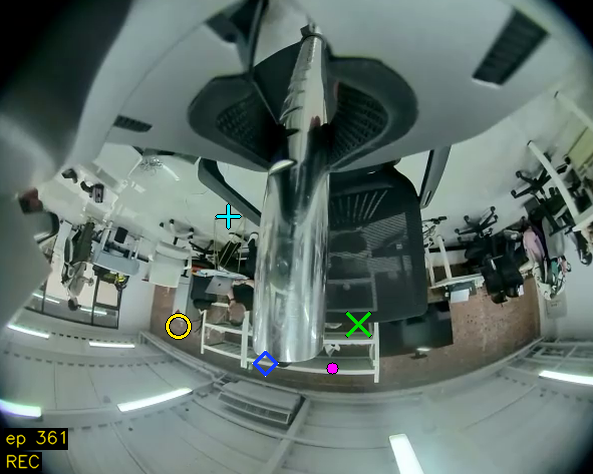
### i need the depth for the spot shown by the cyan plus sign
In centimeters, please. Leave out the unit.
177

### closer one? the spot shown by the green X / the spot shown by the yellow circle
spot shown by the green X

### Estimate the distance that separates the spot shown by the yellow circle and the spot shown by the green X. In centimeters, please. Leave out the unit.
486

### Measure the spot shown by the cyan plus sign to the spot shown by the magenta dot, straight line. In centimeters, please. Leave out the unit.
251

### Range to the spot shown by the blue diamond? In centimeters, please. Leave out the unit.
193

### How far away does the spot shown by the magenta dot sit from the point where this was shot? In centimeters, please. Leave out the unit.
172

